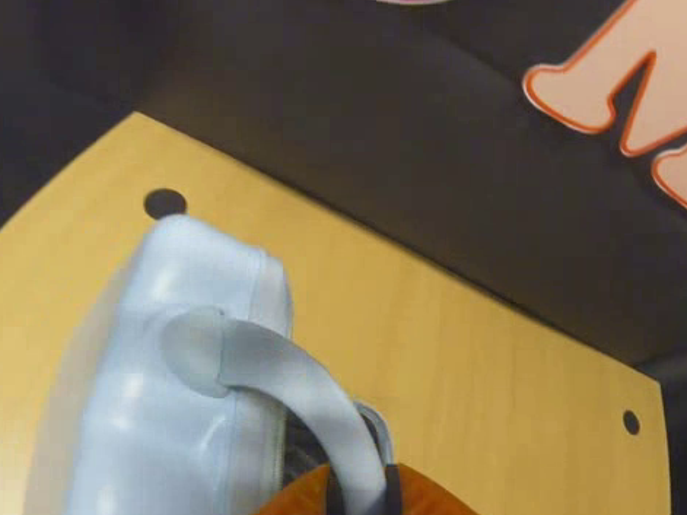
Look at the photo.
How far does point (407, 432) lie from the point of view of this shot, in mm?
505 millimetres
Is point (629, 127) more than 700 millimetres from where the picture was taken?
no
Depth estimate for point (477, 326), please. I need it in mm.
668 millimetres
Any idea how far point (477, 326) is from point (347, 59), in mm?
458 millimetres
